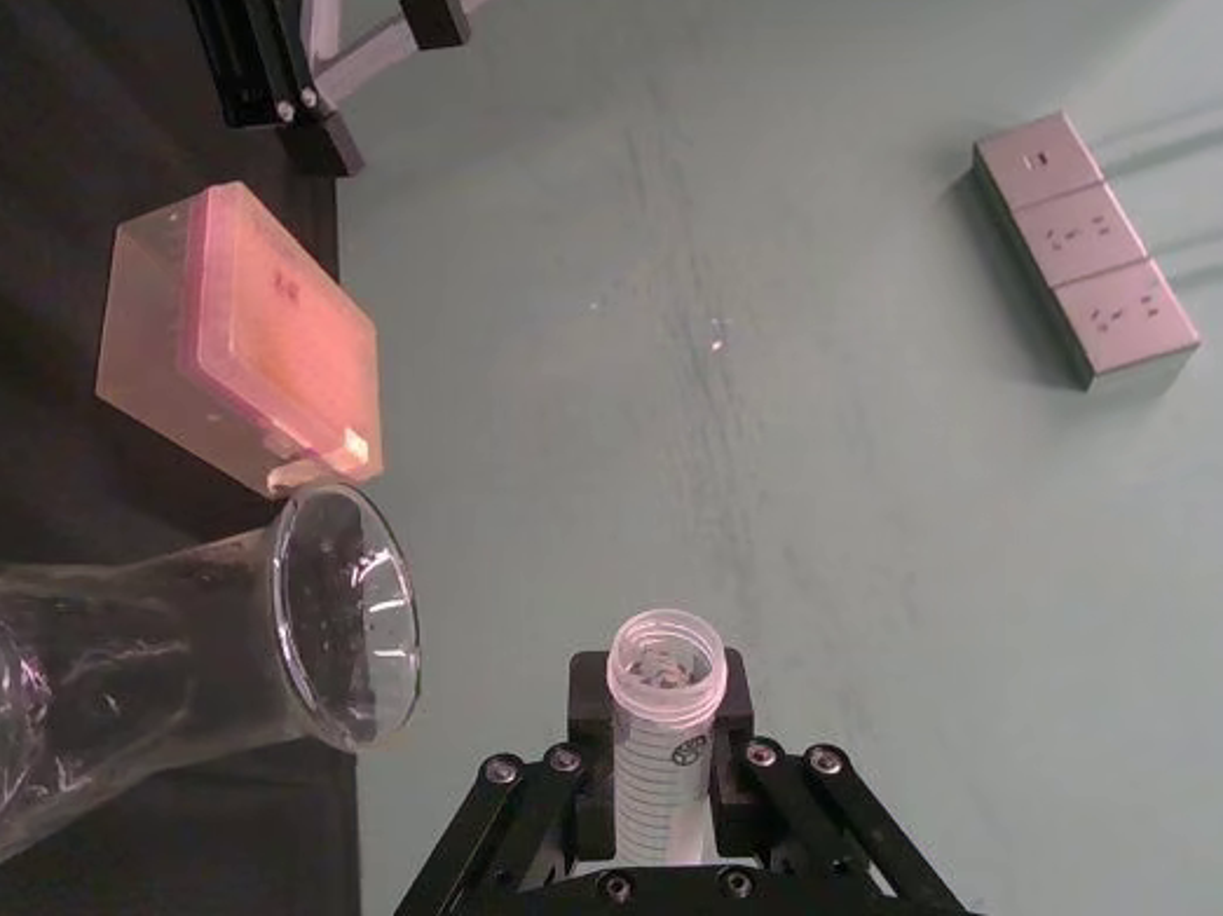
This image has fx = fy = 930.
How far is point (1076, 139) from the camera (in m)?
0.841
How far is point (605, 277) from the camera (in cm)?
94.5
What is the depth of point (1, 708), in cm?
14.7
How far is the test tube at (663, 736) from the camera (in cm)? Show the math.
Real span ≈ 1.5 cm
Edge pixels: (615, 736), (711, 736)
Apparent span = 711 - 615 = 96 px
Depth = focal length · real span / apparent span = 930 · 1.5 / 96 = 14.5 cm
